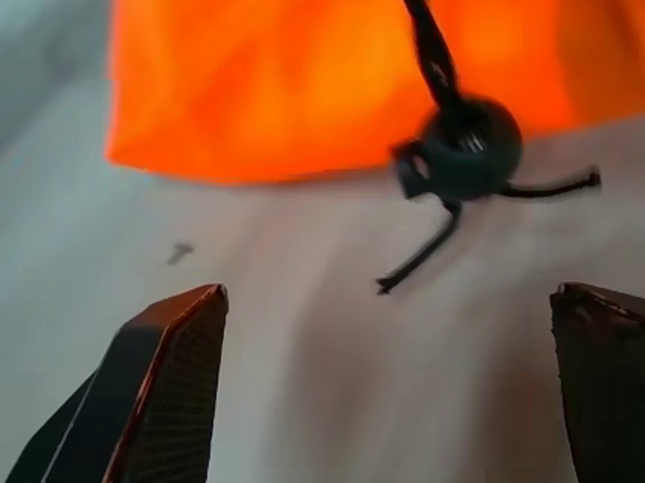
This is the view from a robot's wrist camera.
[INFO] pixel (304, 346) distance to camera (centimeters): 14
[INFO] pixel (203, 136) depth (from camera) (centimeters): 15
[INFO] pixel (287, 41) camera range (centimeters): 13
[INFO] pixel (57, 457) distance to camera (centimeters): 6
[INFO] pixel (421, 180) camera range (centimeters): 11
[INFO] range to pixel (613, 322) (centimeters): 8
